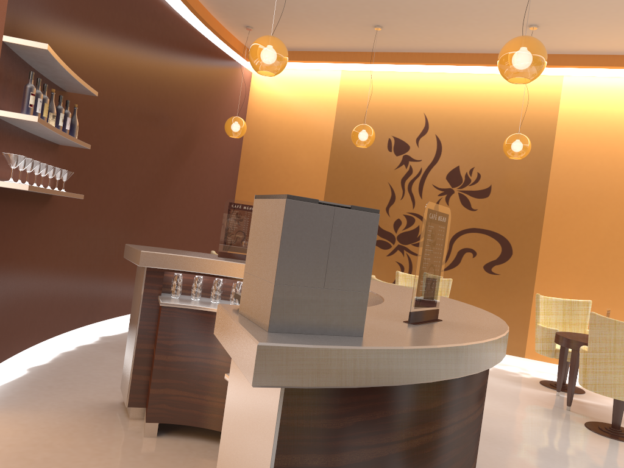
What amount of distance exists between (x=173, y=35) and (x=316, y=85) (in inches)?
98.4

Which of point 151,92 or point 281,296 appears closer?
point 281,296

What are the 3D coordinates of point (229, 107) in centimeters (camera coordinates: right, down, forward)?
(-126, -192, 822)

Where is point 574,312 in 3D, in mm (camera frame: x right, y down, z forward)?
(3142, 943, 6457)

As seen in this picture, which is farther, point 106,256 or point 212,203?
point 212,203

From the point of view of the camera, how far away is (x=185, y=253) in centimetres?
365

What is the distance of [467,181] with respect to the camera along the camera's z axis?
751 cm

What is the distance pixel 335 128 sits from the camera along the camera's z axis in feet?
27.0

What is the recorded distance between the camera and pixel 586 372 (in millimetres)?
4634

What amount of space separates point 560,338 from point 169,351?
3.97m

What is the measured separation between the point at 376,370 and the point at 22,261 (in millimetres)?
3634

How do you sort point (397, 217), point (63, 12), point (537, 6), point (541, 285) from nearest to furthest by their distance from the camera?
point (63, 12), point (537, 6), point (541, 285), point (397, 217)

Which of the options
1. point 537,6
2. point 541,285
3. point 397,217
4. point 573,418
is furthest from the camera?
point 397,217

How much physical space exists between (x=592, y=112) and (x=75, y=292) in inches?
258

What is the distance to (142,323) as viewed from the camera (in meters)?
3.47

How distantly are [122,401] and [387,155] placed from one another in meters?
5.33

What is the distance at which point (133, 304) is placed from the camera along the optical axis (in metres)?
3.75

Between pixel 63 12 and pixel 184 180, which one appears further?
pixel 184 180

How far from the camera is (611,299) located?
22.4 feet

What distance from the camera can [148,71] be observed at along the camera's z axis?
20.1ft

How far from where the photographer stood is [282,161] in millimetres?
8497

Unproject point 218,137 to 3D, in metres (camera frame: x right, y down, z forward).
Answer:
(-1.39, -1.43, 8.03)

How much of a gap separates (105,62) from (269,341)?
4.79 m
